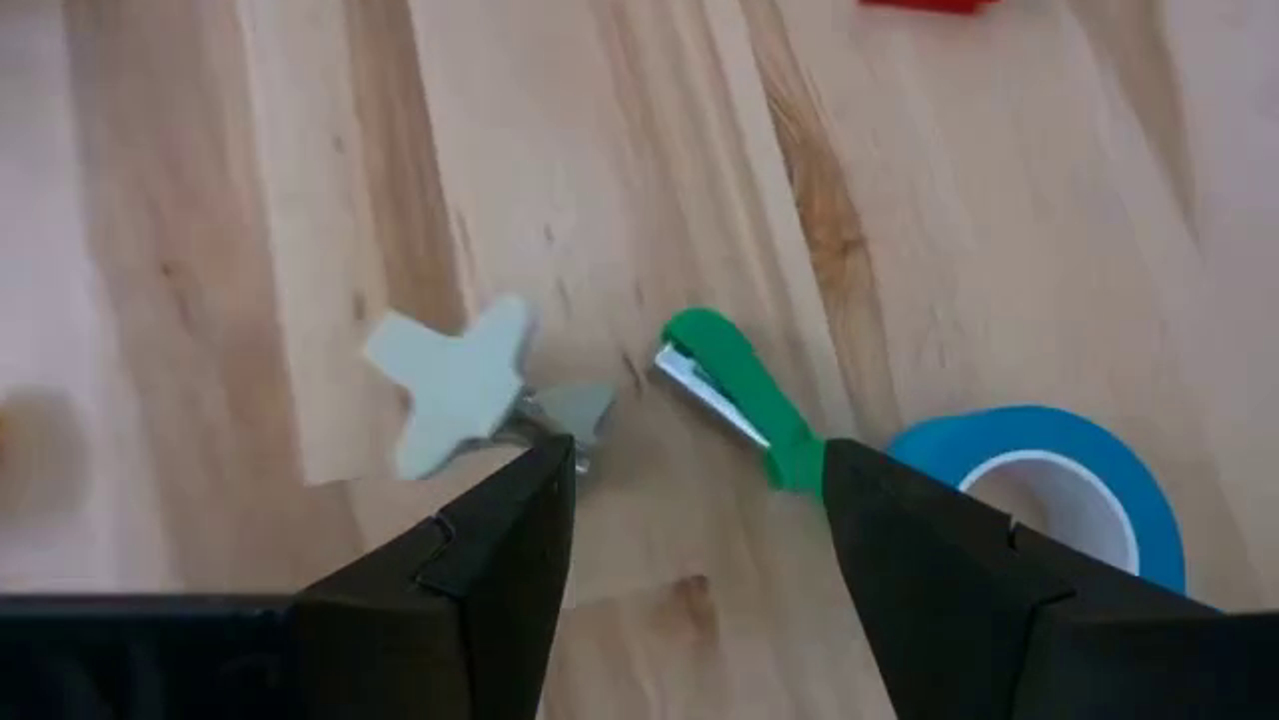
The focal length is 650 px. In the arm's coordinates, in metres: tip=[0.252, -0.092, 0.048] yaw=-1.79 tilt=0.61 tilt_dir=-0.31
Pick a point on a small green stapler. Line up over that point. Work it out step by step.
Small green stapler: pixel (736, 395)
Spot straight below the gripper: (675, 498)
Offset right in the image ≈ 0.013 m
Offset up in the image ≈ 0.022 m
Image right, in the arm's axes = (cos(yaw), sin(yaw)) = (cos(-1.79), sin(-1.79)) = (-0.217, -0.976)
Image up, in the arm's axes = (-sin(yaw), cos(yaw)) = (0.976, -0.217)
Move = offset right × image right + offset up × image up = 0.013 × (-0.217, -0.976) + 0.022 × (0.976, -0.217) = (0.019, -0.017) m
Target = tip + move = (0.252, -0.092) + (0.019, -0.017) = (0.271, -0.109) m
Length of the move = √(0.019² + (-0.017)²) = 0.025 m
Lined up already (within 0.02 m)? 0.025 ≥ 0.02, so no
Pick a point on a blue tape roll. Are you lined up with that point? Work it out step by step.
Blue tape roll: pixel (1040, 481)
Spot straight below the gripper: (675, 498)
Offset right in the image ≈ 0.085 m
Offset up in the image ≈ 0.003 m
Image right, in the arm's axes = (cos(yaw), sin(yaw)) = (cos(-1.79), sin(-1.79)) = (-0.217, -0.976)
Image up, in the arm's axes = (-sin(yaw), cos(yaw)) = (0.976, -0.217)
Move = offset right × image right + offset up × image up = 0.085 × (-0.217, -0.976) + 0.003 × (0.976, -0.217) = (-0.016, -0.084) m
Target = tip + move = (0.252, -0.092) + (-0.016, -0.084) = (0.236, -0.176) m
Length of the move = √((-0.016)² + (-0.084)²) = 0.086 m
Lined up (within 0.02 m)? 0.086 ≥ 0.02, so no
